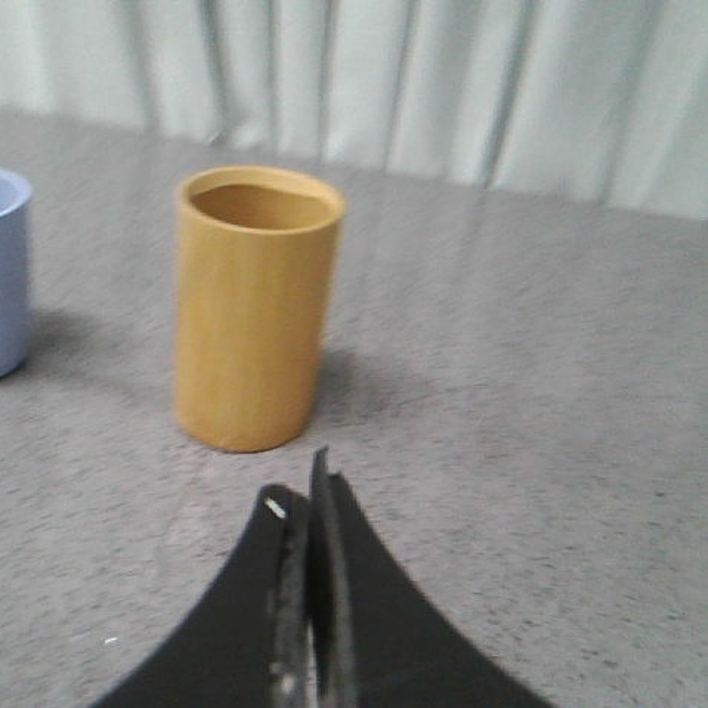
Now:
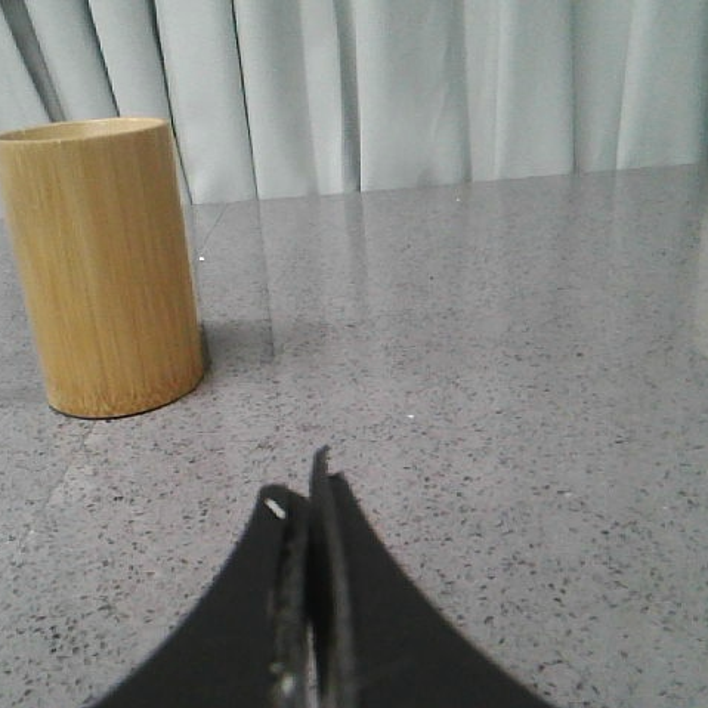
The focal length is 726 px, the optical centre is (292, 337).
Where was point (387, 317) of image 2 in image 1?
[489, 388]
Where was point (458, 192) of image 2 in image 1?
[591, 219]
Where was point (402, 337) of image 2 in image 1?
[498, 422]
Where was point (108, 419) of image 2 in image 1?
[222, 452]
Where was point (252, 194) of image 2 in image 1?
[382, 163]
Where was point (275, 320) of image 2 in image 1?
[382, 360]
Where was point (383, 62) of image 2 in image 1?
[554, 66]
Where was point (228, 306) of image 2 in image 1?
[340, 327]
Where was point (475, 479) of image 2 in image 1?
[532, 630]
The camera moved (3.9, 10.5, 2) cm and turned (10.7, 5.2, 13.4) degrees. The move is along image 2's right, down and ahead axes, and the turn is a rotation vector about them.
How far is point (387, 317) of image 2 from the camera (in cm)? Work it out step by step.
Same point in image 1: (489, 388)
Lens distortion: small
Corrected for the turn = (489, 388) rotated by (-10.7, -5.2, -13.4) degrees = (446, 484)
Shift in y = 484 - 317 = 167 px
Pixels from centre = 484 - 337 = 147 px
Depth = (focal length * move down - pixels from centre * move ahead) / shift = (726 * 10.5 - 147 * 2) / 167 = (7623 - 294) / 167 = 7329 / 167 = 43.9 cm
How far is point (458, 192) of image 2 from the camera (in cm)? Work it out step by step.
Same point in image 1: (591, 219)
Lens distortion: small
Corrected for the turn = (591, 219) rotated by (-10.7, -5.2, -13.4) degrees = (494, 301)
Shift in y = 301 - 192 = 109 px
Pixels from centre = 301 - 337 = -36 px
Depth = (focal length * move down - pixels from centre * move ahead) / shift = (726 * 10.5 - (-36) * 2) / 109 = (7623 - (-72)) / 109 = 7695 / 109 = 70.6 cm
